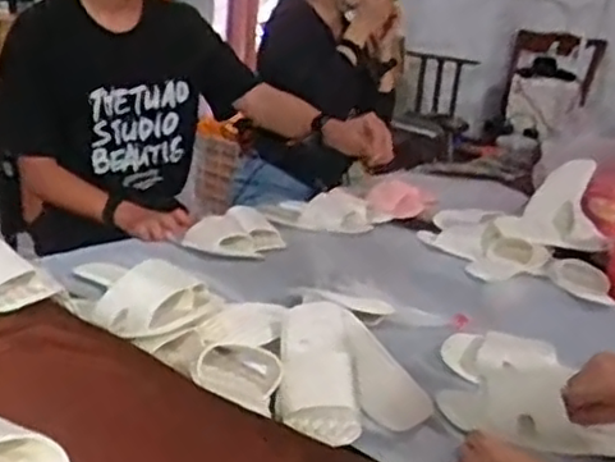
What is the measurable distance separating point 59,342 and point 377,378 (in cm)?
37.8

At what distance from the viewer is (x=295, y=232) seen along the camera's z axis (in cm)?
166.5

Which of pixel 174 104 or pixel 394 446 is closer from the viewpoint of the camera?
pixel 394 446

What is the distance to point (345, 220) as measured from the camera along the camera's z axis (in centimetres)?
174.4

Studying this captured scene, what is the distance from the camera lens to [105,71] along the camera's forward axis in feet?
5.975

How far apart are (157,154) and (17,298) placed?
98.2 cm

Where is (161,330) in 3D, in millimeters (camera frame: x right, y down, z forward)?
(-191, 130, 1038)

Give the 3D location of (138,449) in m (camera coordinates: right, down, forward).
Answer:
(-0.150, 0.194, 0.698)

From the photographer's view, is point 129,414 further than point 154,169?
No

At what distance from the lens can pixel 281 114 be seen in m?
1.706

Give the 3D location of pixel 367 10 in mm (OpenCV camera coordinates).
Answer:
(166, -619, 2335)

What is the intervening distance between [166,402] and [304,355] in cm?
26.0

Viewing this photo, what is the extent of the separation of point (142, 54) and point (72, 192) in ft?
1.152

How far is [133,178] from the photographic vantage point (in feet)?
6.121

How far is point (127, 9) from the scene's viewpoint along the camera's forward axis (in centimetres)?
175.3

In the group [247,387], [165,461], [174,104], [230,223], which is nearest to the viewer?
[165,461]

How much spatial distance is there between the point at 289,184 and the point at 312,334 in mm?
1272

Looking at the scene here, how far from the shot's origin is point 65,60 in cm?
185.0

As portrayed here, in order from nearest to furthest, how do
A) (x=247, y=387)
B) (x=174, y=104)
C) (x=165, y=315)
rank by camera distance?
1. (x=247, y=387)
2. (x=165, y=315)
3. (x=174, y=104)

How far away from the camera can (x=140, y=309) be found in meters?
1.044

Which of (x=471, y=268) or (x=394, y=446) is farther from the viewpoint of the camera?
(x=471, y=268)

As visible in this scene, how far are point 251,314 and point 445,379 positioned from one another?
0.896ft

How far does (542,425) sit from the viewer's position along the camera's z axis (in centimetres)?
95.6
